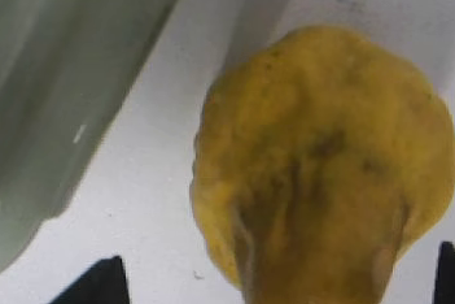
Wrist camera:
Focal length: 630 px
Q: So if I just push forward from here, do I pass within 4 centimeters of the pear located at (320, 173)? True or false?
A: True
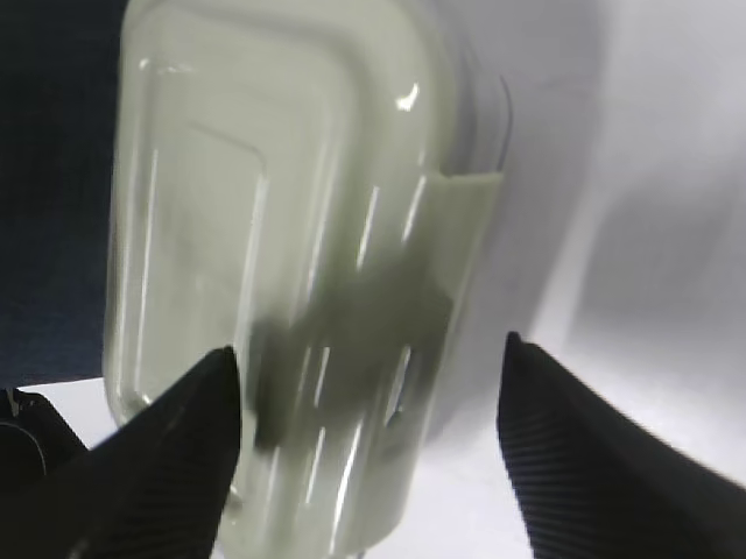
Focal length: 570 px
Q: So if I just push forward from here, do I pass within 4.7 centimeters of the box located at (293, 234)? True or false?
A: True
